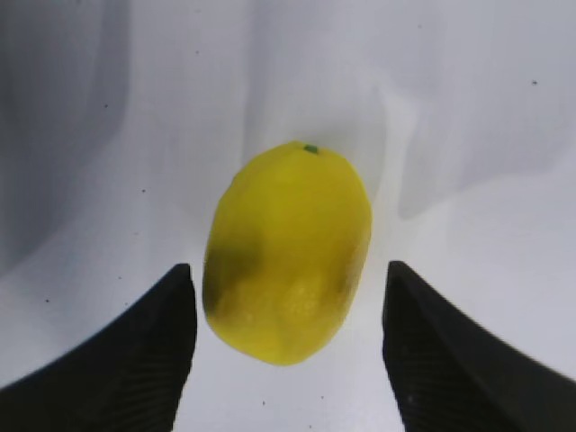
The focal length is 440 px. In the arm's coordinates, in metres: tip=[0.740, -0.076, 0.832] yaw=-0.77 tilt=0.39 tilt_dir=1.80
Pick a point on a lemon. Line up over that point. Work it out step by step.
Lemon: pixel (288, 253)
Spot straight below the gripper: (286, 292)
Offset right in the picture ≈ 0.001 m
Offset up in the picture ≈ 0.012 m
Picture right, in the arm's axes = (cos(yaw), sin(yaw)) = (cos(-0.77), sin(-0.77)) = (0.718, -0.696)
Picture up, in the arm's axes = (-sin(yaw), cos(yaw)) = (0.696, 0.718)
Move = offset right × picture right + offset up × picture up = 0.001 × (0.718, -0.696) + 0.012 × (0.696, 0.718) = (0.009, 0.008) m
Target = tip + move = (0.740, -0.076) + (0.009, 0.008) = (0.749, -0.068) m
Distance to move = √(0.009² + 0.008²) = 0.012 m
Already lined up (within 0.02 m)? 0.012 < 0.02, so yes
